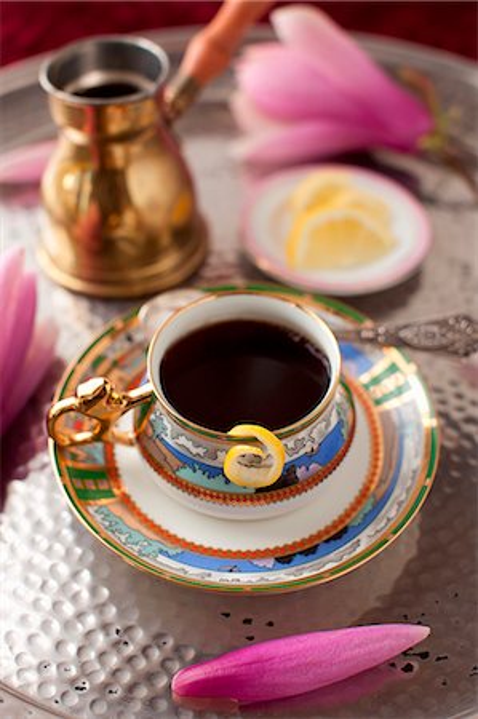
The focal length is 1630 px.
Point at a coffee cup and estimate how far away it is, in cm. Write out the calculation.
Pixel: (231, 406)
Edge pixels: (48, 425), (349, 393)
Span in pixels = √((349 - 48)² + (425 - 393)²) = 303 px
Real span ≈ 9.4 cm
Distance from the camera = focal length × real span / span in pixels = 1630 × 9.4 / 303 = 50.6 cm
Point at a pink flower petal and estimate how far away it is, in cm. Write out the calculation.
Pixel: (294, 663)
Edge pixels: (173, 689), (429, 631)
Span in pixels = √((429 - 173)² + (689 - 631)²) = 262 px
Real span ≈ 7.8 cm
Distance from the camera = focal length × real span / span in pixels = 1630 × 7.8 / 262 = 48.5 cm
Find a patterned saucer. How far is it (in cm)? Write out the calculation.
Pixel: (275, 540)
Edge pixels: (64, 489), (435, 464)
Span in pixels = √((435 - 64)² + (489 - 464)²) = 372 px
Real span ≈ 11.7 cm
Distance from the camera = focal length × real span / span in pixels = 1630 × 11.7 / 372 = 51.3 cm
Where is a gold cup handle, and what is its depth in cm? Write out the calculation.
Pixel: (98, 411)
Edge pixels: (48, 430), (152, 390)
Span in pixels = √((152 - 48)² + (430 - 390)²) = 111 px
Real span ≈ 3.5 cm
Distance from the camera = focal length × real span / span in pixels = 1630 × 3.5 / 111 = 51.4 cm
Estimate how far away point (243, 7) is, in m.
0.594
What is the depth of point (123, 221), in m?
0.584
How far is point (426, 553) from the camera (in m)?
0.521
